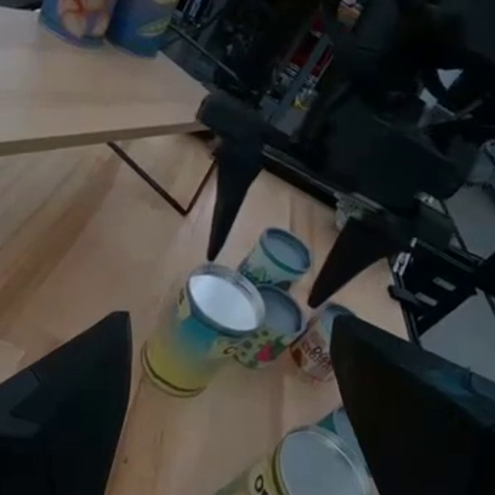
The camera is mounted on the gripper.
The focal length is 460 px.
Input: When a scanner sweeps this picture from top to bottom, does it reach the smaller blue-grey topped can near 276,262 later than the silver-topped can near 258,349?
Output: no
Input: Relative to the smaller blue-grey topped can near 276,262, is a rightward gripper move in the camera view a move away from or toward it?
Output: toward
